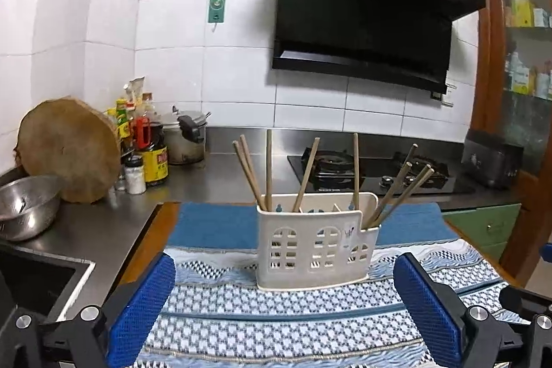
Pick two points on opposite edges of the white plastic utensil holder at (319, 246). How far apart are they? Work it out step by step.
Real size ≈ 15.5 cm
Edges: (315, 193), (319, 287)
Size in the image = √((319 - 315)² + (287 - 193)²) = 94 px
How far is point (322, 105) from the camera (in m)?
1.222
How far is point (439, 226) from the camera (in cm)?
61.4
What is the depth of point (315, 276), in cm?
41.3
